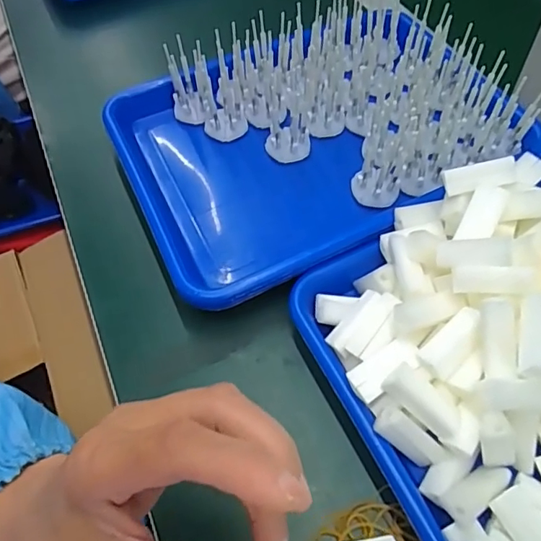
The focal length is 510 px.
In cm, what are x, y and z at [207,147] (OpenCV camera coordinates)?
(-5.8, -11.4, 46.0)

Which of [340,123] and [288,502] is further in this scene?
[340,123]

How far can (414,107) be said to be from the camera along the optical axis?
17.47 inches

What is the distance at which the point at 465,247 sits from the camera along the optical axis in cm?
30.9

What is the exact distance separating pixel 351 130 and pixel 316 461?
0.282 m

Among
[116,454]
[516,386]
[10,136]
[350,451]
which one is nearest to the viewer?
[116,454]

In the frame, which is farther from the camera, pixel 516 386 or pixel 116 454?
pixel 516 386

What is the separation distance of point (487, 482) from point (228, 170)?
0.306m

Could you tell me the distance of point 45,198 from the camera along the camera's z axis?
0.789m

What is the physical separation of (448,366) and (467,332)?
0.023 meters

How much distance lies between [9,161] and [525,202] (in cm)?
74.4

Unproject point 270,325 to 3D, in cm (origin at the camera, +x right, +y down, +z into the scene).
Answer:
(0.1, 3.9, 37.4)

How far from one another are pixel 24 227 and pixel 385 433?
0.644m

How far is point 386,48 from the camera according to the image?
479mm

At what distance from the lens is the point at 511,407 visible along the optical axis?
27.9cm

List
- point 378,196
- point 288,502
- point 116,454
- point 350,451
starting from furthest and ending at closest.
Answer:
point 378,196
point 350,451
point 116,454
point 288,502

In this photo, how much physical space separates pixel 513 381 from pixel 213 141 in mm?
315

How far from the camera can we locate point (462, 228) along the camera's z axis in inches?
13.13

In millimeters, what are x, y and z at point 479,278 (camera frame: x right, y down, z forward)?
(125, 4, 300)

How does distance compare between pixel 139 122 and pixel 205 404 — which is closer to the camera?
pixel 205 404

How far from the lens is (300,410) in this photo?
0.348 m

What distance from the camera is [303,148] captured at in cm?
43.6

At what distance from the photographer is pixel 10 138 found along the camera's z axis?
31.00 inches
